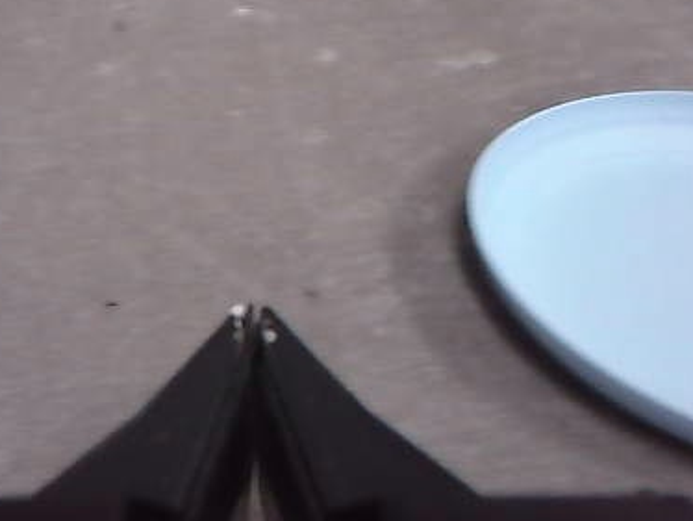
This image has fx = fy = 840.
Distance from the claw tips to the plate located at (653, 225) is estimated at 25.5 centimeters.
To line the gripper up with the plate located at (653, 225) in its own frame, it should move 15.8 centimeters right and 6.7 centimeters down.
